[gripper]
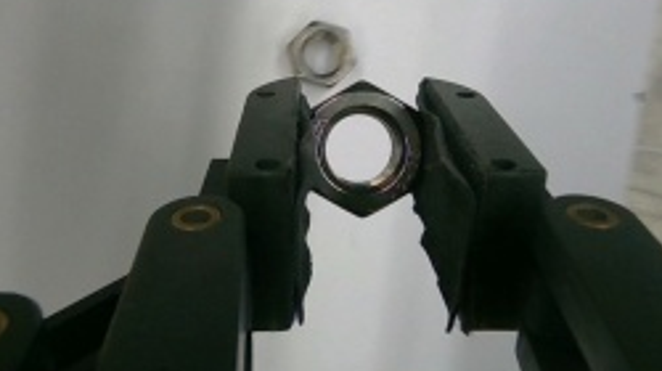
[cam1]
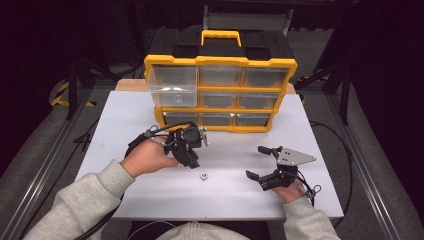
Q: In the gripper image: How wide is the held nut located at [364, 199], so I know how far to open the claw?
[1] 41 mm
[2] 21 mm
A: [2] 21 mm
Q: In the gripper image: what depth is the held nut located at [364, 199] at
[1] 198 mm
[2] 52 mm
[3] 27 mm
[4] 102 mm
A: [4] 102 mm
